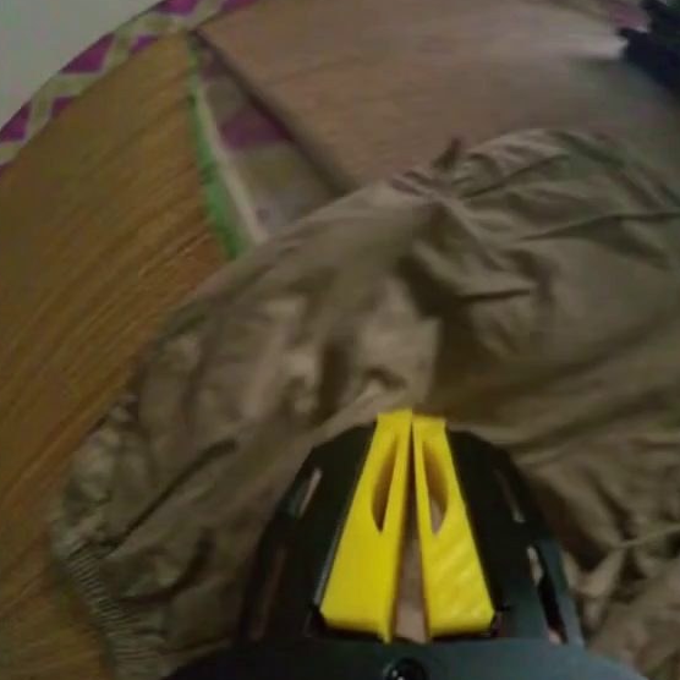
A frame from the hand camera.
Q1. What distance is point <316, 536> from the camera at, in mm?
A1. 72

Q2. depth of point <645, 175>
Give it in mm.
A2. 220

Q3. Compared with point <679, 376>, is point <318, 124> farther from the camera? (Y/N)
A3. Y

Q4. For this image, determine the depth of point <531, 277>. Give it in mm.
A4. 188

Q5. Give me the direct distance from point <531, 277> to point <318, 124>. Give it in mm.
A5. 314

